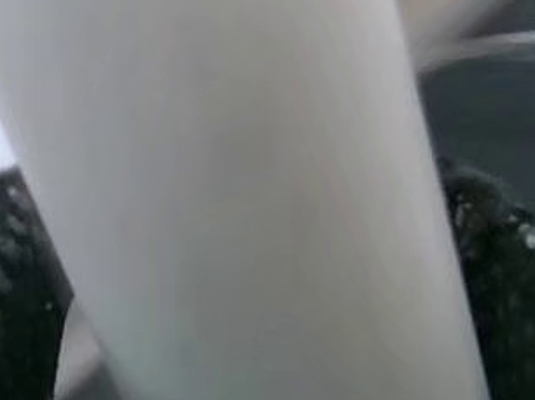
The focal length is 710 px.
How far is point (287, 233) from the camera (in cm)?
5.8
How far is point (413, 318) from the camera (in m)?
0.061
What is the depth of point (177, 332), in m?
0.061
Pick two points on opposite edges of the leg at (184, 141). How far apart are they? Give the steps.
Actual size: about 3.6 cm
Edges: (27, 180), (416, 85)
Size in pixels = sqrt((416 - 27)^2 + (180 - 85)^2) = 400 px
